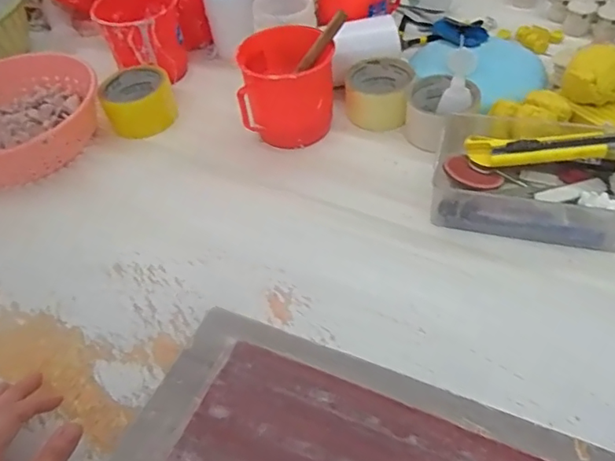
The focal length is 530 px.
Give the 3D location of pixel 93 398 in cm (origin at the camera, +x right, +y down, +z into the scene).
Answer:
(-19.0, 15.0, 46.9)

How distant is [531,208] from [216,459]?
14.94 inches

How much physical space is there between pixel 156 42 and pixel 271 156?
24.6cm

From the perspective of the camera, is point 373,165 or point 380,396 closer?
point 380,396

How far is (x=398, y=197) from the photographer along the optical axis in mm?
594

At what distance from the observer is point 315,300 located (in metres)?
0.519

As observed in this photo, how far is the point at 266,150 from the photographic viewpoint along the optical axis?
678 millimetres

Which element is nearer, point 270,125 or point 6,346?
point 6,346

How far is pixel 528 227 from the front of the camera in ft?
1.768

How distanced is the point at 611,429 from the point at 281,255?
330mm

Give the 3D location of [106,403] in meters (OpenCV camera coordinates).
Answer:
(-0.178, 0.153, 0.466)

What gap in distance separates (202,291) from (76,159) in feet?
0.995

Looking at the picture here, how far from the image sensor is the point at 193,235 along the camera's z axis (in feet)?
1.933

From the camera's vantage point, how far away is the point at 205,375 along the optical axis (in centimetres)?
46.4

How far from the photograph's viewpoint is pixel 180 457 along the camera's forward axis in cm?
39.5

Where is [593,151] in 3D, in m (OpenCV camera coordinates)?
(0.300, -0.083, 0.552)

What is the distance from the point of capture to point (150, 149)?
2.277 ft

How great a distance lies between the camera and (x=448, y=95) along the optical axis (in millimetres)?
621

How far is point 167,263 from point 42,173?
253 mm

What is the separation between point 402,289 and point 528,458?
0.194 m

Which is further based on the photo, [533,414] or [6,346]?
[6,346]

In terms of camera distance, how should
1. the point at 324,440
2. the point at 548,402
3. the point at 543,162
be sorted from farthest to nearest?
the point at 543,162 → the point at 548,402 → the point at 324,440

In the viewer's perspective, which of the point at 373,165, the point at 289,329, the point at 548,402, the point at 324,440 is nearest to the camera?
the point at 324,440
